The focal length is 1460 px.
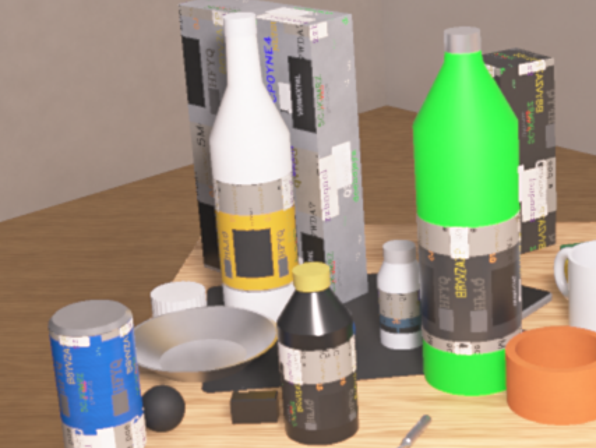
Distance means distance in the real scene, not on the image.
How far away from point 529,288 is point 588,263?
0.09m

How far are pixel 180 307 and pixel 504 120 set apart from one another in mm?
405

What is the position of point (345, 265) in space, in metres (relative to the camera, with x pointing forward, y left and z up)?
(1.455, -0.047, -0.042)

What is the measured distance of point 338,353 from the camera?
117.3 centimetres

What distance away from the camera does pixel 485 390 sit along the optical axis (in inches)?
49.36

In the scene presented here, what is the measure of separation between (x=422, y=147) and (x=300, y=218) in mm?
267

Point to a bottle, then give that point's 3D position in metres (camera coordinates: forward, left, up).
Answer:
[466, 222], at (1.201, -0.139, 0.001)

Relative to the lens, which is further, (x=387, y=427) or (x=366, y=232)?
(x=366, y=232)

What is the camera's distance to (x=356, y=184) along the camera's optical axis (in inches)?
56.77

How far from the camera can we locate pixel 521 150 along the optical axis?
1.51 m

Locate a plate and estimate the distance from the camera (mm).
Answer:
(203,342), 1393 mm

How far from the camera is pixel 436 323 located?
4.096 ft

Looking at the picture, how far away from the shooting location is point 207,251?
157.2cm

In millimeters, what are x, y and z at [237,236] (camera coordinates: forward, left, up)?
(1388, 57, -12)

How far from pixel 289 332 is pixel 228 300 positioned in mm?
265

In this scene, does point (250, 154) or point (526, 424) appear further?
point (250, 154)

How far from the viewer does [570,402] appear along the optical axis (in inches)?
46.78

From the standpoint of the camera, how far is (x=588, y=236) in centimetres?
159.1

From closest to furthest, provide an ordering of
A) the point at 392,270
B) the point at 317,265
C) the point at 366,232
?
the point at 317,265, the point at 392,270, the point at 366,232
